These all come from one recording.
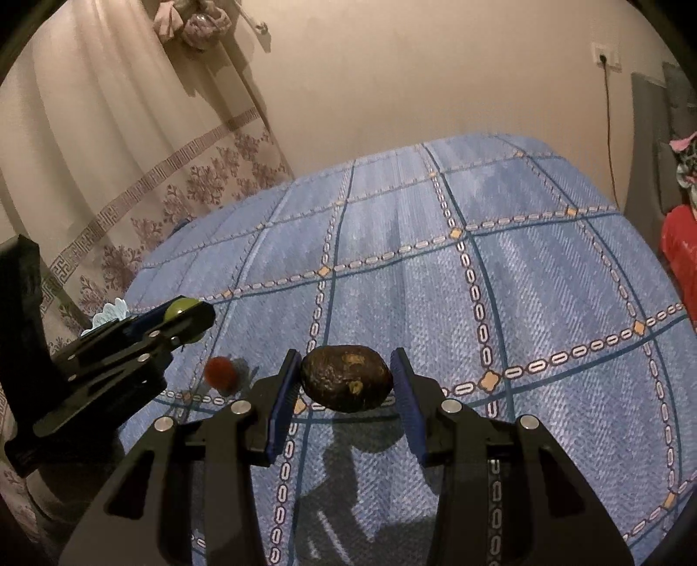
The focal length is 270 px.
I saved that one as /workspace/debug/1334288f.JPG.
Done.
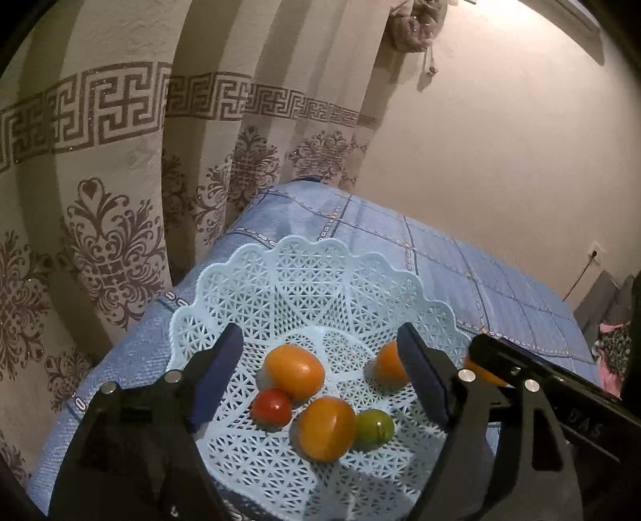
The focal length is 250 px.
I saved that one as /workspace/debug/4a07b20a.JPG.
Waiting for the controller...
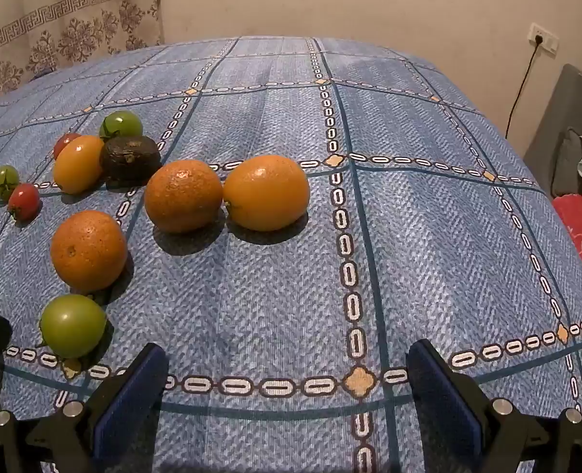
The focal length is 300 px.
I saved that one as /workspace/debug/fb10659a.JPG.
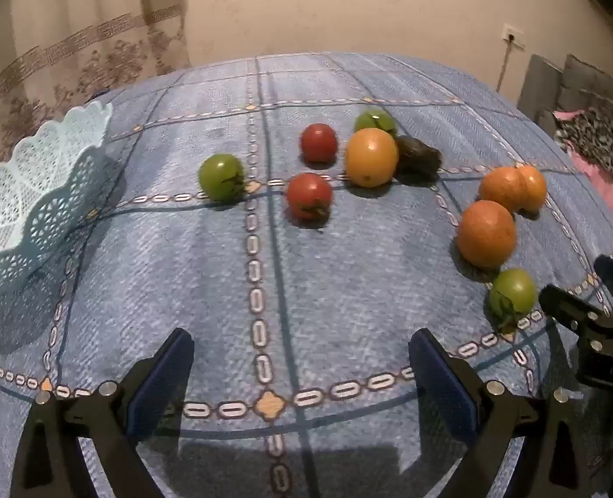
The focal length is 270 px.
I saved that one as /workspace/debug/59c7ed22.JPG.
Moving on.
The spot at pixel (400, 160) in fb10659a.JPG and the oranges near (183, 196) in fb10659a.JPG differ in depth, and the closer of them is the oranges near (183, 196) in fb10659a.JPG.
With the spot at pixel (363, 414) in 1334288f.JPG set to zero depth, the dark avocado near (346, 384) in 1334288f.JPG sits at -5.1 centimeters.
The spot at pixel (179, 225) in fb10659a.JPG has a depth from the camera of 13.3 centimeters.
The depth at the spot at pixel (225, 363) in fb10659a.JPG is 10.6 centimeters.
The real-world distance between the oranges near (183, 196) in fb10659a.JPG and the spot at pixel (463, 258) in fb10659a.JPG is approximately 13.9 centimeters.
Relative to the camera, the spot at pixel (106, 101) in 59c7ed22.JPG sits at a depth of 31.1 centimeters.
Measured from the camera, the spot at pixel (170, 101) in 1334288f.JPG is 50.8 centimeters away.
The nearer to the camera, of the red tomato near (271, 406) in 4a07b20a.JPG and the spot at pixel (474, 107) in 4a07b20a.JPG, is the red tomato near (271, 406) in 4a07b20a.JPG.
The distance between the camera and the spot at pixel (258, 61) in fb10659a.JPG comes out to 32.0 centimeters.
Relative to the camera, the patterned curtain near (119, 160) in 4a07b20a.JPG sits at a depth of 10.6 centimeters.
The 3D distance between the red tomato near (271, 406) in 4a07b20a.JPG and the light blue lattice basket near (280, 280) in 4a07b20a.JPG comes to 10.9 centimeters.
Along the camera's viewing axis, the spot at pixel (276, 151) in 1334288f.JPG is 102.1 centimeters out.
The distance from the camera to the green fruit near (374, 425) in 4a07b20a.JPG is 13.0 centimeters.
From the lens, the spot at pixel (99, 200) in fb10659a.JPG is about 16.4 centimeters away.
